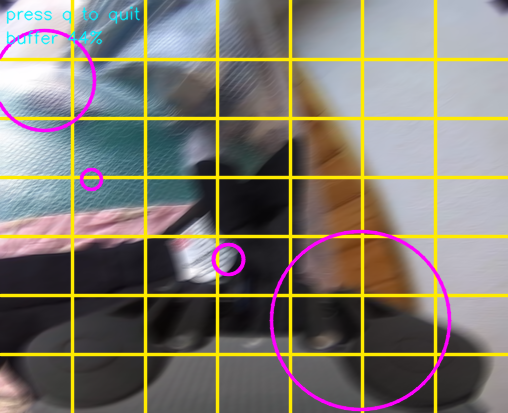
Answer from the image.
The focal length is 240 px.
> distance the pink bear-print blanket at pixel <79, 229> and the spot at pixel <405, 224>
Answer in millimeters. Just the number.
504
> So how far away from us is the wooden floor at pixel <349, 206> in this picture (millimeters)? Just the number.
412
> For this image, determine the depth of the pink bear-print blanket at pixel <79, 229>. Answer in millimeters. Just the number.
253
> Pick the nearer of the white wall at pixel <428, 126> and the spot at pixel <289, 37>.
white wall at pixel <428, 126>
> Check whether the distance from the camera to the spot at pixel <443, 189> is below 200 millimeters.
no
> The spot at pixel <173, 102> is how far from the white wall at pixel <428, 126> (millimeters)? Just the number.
446
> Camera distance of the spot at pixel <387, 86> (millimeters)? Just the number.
314
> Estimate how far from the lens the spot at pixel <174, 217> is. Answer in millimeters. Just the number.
360
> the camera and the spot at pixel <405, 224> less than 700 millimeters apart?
yes
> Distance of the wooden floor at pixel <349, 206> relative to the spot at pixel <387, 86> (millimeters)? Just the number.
231
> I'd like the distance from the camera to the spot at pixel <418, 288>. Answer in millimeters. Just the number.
349
